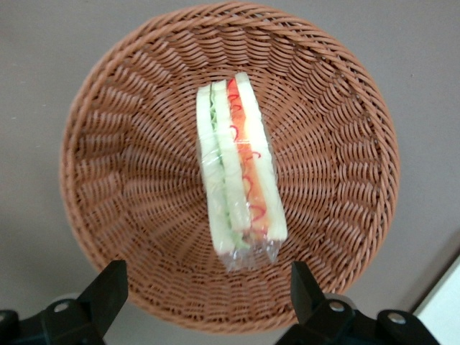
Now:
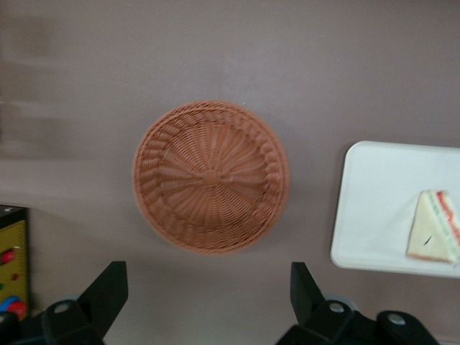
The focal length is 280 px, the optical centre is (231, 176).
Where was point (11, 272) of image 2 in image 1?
out of view
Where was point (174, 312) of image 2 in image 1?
out of view
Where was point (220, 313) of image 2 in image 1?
out of view
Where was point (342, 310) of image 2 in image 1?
on the gripper
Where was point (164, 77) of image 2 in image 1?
out of view
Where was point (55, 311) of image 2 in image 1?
on the gripper
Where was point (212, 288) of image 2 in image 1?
out of view
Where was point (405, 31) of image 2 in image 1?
out of view
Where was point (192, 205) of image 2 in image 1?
[169, 213]
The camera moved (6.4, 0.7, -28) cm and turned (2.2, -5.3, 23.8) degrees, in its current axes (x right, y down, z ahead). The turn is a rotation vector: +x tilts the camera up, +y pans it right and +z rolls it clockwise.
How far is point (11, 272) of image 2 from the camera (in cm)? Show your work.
Same point in image 1: out of view, so can't triangulate
Estimated depth ≈ 56.7 cm
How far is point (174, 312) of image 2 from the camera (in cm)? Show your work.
Same point in image 1: out of view, so can't triangulate
Estimated depth ≈ 63.0 cm
